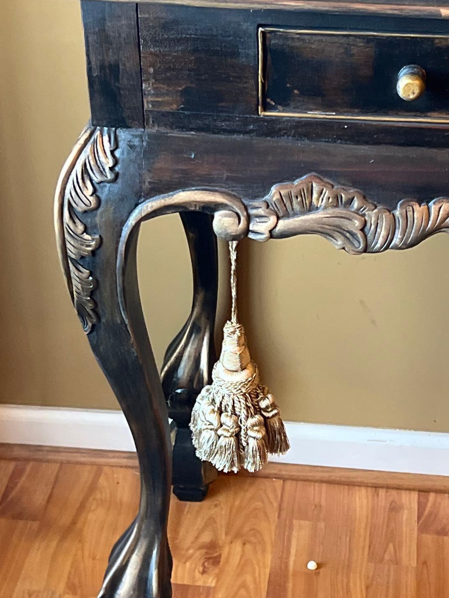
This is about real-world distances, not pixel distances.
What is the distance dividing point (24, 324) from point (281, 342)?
377 millimetres

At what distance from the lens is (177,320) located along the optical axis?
50.2 inches

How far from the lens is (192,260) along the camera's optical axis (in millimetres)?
1167

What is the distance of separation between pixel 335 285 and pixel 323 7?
1.99 ft

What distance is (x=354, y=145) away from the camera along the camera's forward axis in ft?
2.32

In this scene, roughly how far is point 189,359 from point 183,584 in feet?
1.00

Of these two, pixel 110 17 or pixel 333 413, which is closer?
pixel 110 17

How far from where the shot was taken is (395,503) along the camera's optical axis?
1.30m

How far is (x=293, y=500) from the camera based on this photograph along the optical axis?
131cm

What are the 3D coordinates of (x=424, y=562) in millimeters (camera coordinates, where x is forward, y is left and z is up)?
(1203, -275, -363)

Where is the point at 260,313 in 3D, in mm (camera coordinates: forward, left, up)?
(1243, -51, -20)

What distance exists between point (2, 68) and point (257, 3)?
1.86 ft

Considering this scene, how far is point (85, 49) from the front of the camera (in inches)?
28.0

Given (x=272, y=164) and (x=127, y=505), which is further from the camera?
(x=127, y=505)

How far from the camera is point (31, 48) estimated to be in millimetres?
1099

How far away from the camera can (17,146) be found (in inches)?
45.9

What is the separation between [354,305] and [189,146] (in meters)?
0.55

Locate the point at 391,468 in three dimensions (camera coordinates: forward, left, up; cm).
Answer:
(133, -25, -26)

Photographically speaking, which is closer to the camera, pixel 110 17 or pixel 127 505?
pixel 110 17

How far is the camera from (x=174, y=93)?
705 millimetres

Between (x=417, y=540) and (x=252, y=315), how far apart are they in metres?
0.40
